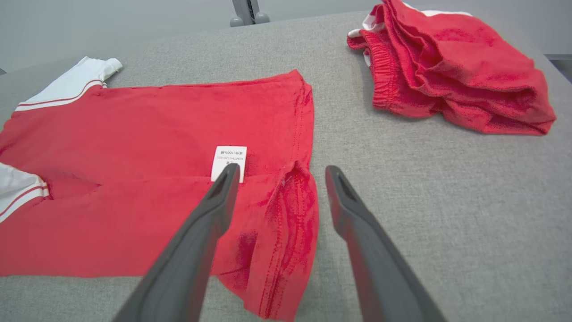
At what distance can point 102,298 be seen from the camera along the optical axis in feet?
0.549

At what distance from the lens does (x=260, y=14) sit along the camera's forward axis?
1.939 feet

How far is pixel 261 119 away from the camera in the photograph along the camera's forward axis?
0.720 ft

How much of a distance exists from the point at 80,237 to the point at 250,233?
0.147 meters

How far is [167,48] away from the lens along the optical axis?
0.340 m

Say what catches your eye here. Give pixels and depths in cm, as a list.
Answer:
- garment (290, 215): 15.4 cm

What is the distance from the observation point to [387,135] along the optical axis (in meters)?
0.198

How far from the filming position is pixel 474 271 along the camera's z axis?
0.143 metres

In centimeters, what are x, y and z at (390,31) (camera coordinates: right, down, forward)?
(9.6, -11.5, 19.4)

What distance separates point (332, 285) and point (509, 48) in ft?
0.903

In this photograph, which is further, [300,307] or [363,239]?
[300,307]

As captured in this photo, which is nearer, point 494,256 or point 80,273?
point 494,256

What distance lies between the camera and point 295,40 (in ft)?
0.973

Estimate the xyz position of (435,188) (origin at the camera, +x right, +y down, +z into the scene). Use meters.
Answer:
(0.120, 0.023, 0.171)

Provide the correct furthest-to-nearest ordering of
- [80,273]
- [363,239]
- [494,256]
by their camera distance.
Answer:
[80,273] → [494,256] → [363,239]

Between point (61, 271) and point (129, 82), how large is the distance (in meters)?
0.237

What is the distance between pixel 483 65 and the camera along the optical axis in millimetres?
160

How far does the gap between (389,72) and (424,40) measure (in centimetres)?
3.3
